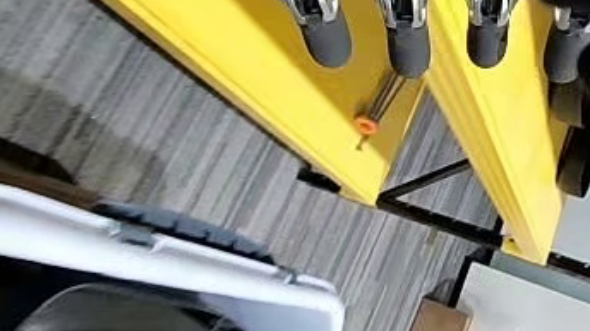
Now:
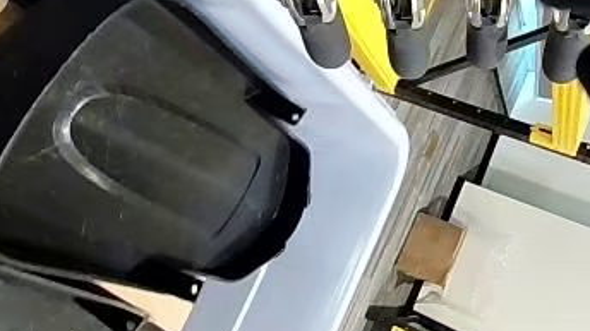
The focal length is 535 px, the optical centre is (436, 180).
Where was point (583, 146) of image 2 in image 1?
[553, 256]
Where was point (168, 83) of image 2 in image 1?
[101, 315]
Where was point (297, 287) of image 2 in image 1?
out of view
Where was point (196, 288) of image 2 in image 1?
out of view
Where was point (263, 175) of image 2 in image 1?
out of view
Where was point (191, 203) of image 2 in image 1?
out of view
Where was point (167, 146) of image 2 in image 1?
out of view
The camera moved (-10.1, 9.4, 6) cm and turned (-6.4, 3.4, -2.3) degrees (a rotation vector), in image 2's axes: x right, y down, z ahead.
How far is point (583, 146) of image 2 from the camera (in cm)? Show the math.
In image 1: (553, 256)
Lens distortion: small
Without the rotation = (553, 256) rotated by (6.4, -3.4, 2.3) degrees = (517, 199)
Disparity in x = 517 - 583 = -66 px
Pixels from centre = 517 - 436 = 81 px
Depth = (focal length * move right - pixels from centre * move ahead) / disparity = (535 * (-10.1) - 81 * 6) / (-66) = (-5403.5 - 486) / (-66) = -5889.5 / (-66) = 89.2 cm
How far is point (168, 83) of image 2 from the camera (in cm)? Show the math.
In image 1: (101, 315)
Lens distortion: small
Without the rotation = (101, 315) rotated by (6.4, -3.4, 2.3) degrees = (59, 243)
Disparity in y = 243 - 83 = 160 px
Pixels from centre = 243 - 180 = 63 px
Depth = (focal length * move down - pixels from centre * move ahead) / disparity = (535 * 9.4 - 63 * 6) / 160 = (5029 - 378) / 160 = 4651 / 160 = 29.1 cm
